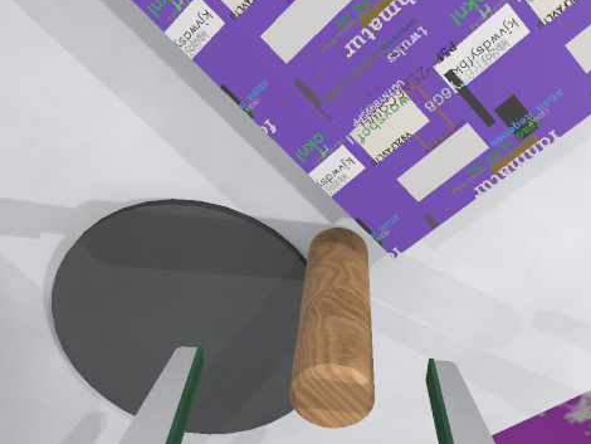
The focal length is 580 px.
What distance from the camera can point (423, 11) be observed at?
136 mm

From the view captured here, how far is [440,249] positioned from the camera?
0.611 feet

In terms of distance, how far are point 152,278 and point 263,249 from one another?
0.040 meters

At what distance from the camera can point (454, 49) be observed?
140 millimetres

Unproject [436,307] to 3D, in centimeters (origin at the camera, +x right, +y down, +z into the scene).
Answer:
(4.8, 2.9, 19.7)

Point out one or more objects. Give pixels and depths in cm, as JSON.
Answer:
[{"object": "coaster", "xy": [184, 298], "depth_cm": 19.9}, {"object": "cylinder", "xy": [335, 333], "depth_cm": 13.7}]

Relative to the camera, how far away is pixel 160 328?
8.13 inches

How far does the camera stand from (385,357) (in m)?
0.209

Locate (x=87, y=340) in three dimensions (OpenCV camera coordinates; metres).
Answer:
(-0.076, 0.043, 0.212)

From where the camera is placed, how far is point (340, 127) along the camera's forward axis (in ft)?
0.497

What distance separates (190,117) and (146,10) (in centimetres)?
3.8

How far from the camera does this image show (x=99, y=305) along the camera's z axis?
8.02 inches

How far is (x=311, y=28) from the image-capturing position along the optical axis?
0.460ft

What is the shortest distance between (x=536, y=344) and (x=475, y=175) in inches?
3.13
